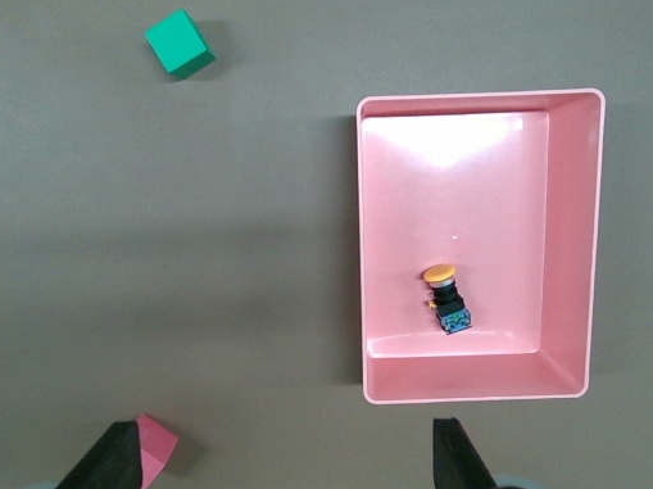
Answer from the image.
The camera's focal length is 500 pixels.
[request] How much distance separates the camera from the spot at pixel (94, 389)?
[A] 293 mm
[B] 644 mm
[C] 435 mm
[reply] [B]
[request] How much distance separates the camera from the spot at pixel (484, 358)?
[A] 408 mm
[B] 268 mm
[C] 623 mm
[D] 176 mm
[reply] [C]
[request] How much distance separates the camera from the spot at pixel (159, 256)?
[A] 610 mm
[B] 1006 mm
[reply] [A]
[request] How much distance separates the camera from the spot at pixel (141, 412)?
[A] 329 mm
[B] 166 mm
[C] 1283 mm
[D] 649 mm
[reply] [D]
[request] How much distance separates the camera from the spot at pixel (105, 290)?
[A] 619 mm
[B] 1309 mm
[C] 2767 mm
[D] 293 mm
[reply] [A]
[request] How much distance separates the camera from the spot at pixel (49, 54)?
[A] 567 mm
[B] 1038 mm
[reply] [A]
